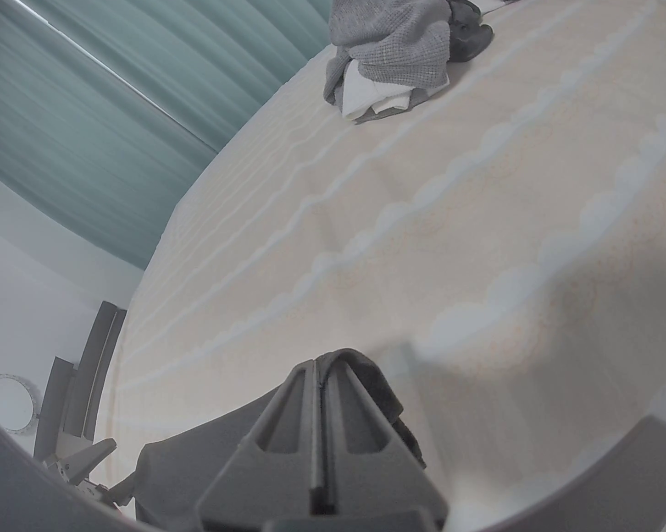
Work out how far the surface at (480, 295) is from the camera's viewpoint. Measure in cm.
Roughly 9.7 cm.
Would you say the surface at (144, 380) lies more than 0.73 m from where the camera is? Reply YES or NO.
NO.
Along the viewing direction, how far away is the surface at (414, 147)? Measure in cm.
Close to 16.2 cm.
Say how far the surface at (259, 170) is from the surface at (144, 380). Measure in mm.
I get 429 mm.
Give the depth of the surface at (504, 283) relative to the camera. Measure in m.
The camera is 0.092 m from the surface at (504, 283).
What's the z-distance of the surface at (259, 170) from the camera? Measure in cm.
It's roughly 38.6 cm from the lens.
